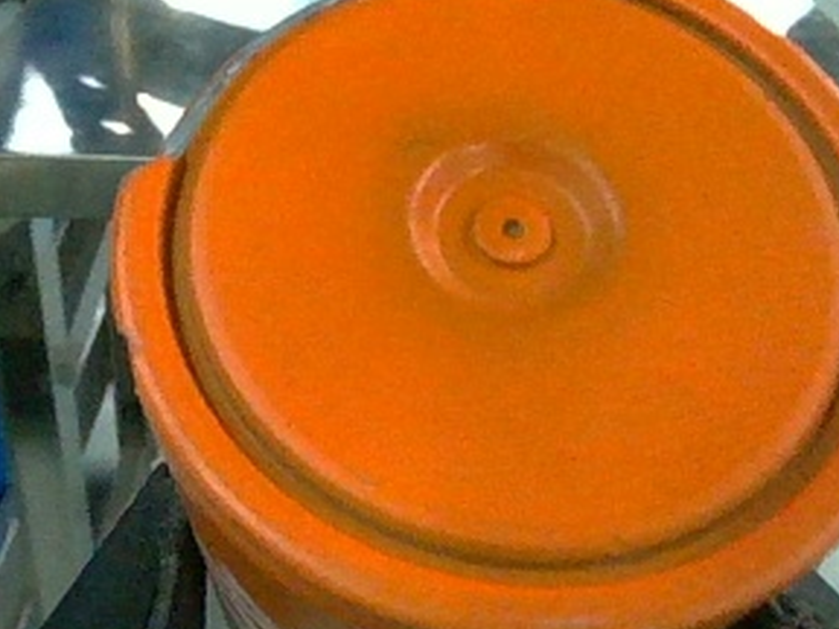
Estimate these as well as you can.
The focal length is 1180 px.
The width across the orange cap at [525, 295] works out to 41mm.
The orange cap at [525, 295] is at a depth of 64mm.
